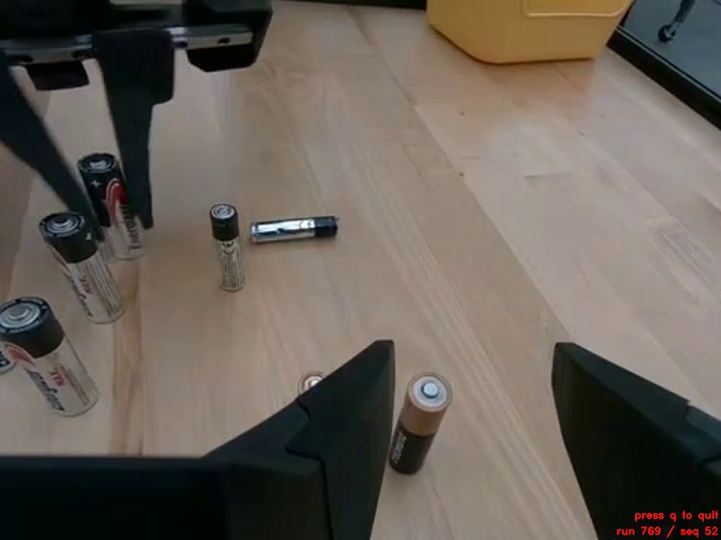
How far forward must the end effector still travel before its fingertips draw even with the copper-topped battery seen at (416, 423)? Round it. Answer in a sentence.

Looking down the gripper's axis, the fingertips are behind the copper-topped battery seen at (416, 423) by 3 cm.

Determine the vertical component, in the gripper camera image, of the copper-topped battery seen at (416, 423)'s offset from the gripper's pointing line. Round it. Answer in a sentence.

In tool coordinates, the vertical delta from the gripper's pointing axis to the copper-topped battery seen at (416, 423) is 4 cm down.

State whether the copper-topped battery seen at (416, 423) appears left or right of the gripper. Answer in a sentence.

In this image, the copper-topped battery seen at (416, 423) sits on the gripper's left.

